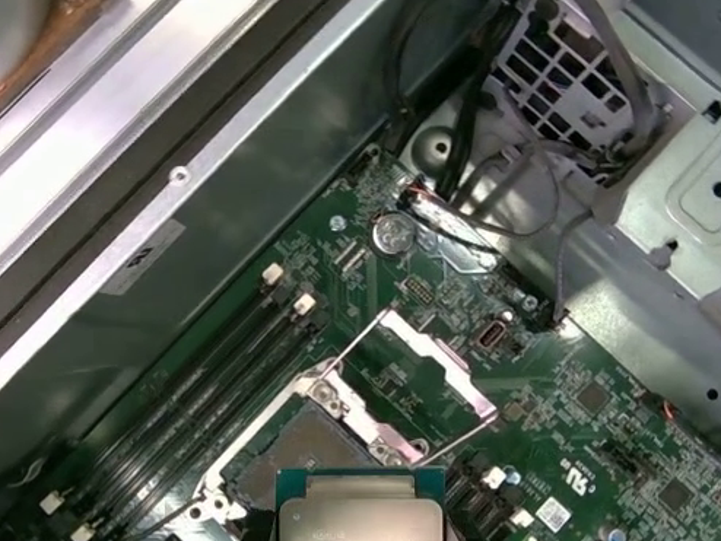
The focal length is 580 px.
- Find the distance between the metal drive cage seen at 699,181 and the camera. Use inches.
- around 8 inches
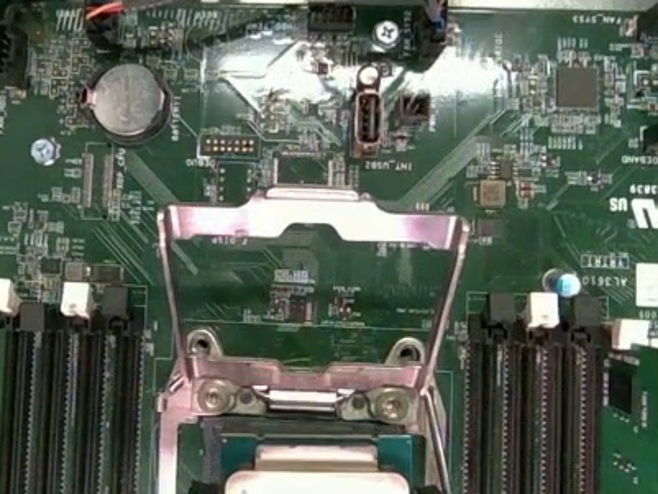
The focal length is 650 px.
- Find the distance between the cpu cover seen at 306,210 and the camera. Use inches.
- around 5 inches
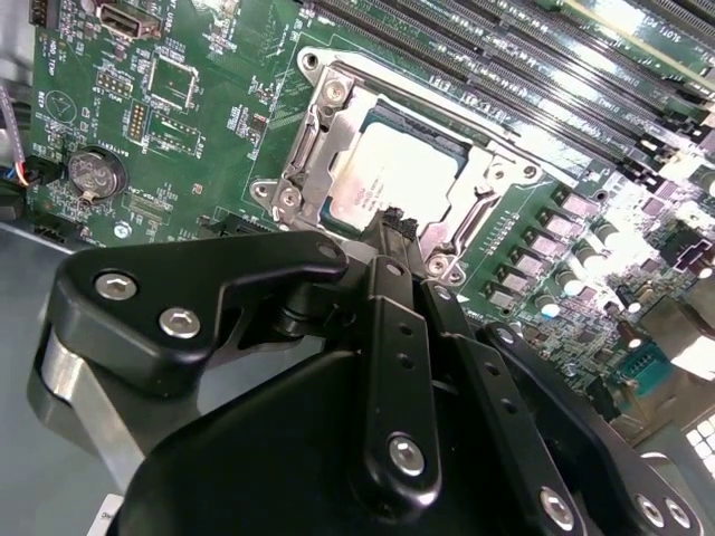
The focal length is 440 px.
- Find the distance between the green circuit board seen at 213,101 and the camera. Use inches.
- around 7 inches
